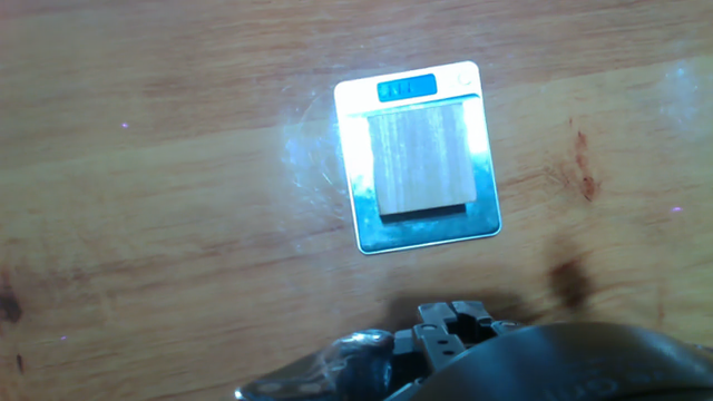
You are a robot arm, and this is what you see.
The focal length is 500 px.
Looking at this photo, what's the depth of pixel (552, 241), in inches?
About 14.7 in
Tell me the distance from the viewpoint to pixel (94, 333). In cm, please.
About 38.1 cm
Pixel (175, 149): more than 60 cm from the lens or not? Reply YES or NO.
NO
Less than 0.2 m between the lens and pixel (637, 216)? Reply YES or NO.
NO
